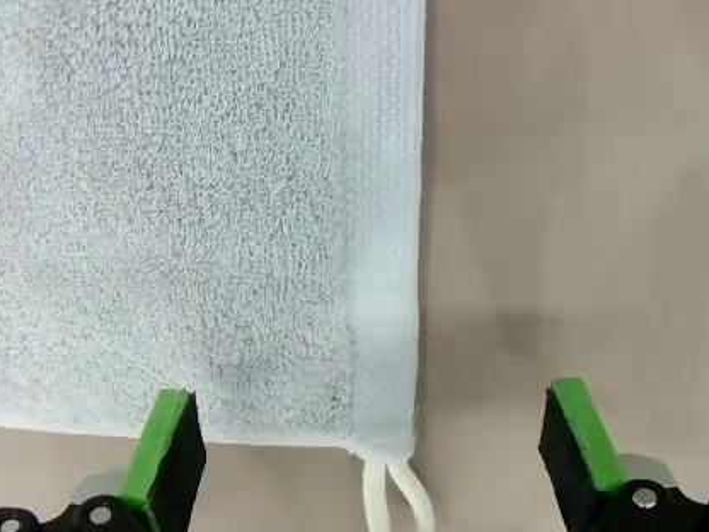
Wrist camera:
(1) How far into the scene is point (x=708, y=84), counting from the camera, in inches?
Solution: Roughly 5.1 in.
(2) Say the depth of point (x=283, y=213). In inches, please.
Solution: Roughly 5.6 in.
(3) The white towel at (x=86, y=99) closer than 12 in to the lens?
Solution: Yes.
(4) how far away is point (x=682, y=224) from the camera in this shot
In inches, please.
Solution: Roughly 5.6 in.
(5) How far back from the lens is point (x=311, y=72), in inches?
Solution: Roughly 5.1 in.
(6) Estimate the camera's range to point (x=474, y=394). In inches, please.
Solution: Roughly 6.4 in.
